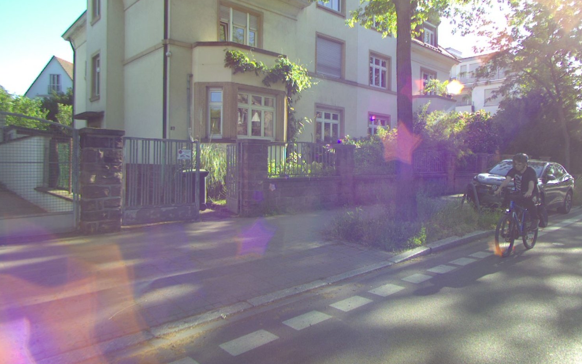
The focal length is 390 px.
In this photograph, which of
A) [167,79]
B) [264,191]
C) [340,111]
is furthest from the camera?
[340,111]

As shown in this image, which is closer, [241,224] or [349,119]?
[241,224]

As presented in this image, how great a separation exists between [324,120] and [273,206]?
949 cm

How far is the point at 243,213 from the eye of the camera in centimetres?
927

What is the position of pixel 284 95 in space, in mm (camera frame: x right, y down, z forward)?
(-251, -3185, 14754)

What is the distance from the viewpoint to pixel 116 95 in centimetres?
1607

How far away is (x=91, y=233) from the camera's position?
702 cm

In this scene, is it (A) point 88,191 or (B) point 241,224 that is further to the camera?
(B) point 241,224

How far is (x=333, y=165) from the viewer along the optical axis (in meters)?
11.5

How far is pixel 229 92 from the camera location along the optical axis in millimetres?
13233

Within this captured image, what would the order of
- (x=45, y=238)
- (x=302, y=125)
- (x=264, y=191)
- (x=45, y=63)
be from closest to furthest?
(x=45, y=238)
(x=264, y=191)
(x=302, y=125)
(x=45, y=63)

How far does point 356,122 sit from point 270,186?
11129 mm

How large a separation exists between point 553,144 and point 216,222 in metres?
25.9

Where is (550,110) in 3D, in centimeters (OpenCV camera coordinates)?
(1873, -498, 2759)

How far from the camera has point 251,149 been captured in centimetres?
927

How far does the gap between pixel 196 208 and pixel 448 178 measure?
36.4ft

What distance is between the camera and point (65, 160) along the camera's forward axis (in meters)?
6.86

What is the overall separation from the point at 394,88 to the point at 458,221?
47.8 feet

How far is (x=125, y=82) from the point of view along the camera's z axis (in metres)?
16.0

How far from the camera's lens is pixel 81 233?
23.0 ft

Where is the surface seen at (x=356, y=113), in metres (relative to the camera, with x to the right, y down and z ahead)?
(3.35, -3.35, 19.68)

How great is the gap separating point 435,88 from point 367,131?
25.9 ft
